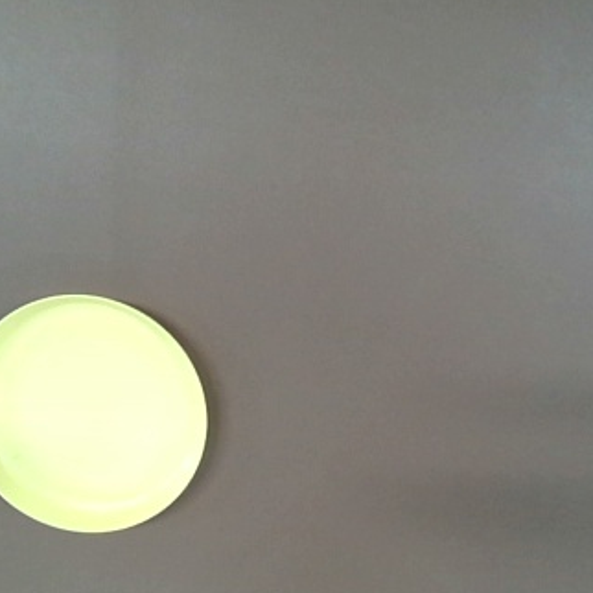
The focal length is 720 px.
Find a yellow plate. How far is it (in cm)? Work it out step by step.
Position in the image: (81, 395)
Edges: (1, 495), (164, 332)
Span in pixels = sqrt((164 - 1)^2 + (495 - 332)^2) = 231 px
Physical span: about 18.3 cm
Depth = focal length * physical span / span in pixels = 720 * 18.3 / 231 = 57.0 cm
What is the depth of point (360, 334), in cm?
53.2
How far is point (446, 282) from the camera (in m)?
0.52
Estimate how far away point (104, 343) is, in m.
0.53
